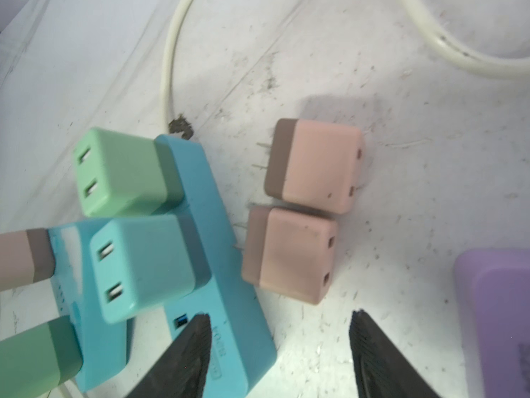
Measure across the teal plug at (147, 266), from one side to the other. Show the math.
Physical size ≈ 4.0 cm
Opposite edges: (132, 217), (159, 304)
Size in the image = √((159 - 132)² + (304 - 217)²) = 91 px
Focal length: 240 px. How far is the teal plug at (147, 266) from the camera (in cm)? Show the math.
Depth = focal length · physical size / size in the image = 240 · 4.0 / 91 = 10.5 cm
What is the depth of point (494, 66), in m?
0.104
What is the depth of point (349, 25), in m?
0.141
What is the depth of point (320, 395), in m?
0.136
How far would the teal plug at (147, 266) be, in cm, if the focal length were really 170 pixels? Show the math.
Depth = focal length · physical size / size in the image = 170 · 4.0 / 91 = 7.5 cm
